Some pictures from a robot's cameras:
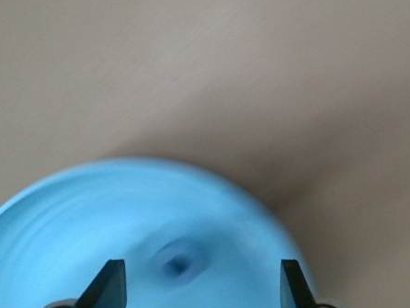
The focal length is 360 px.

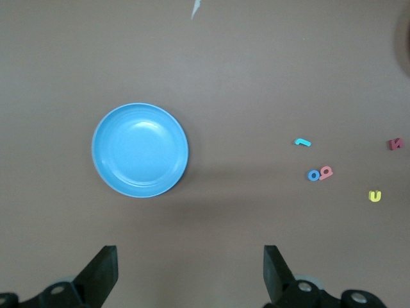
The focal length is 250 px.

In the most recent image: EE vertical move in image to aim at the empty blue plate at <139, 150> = up
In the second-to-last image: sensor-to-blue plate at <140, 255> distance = 20.0cm
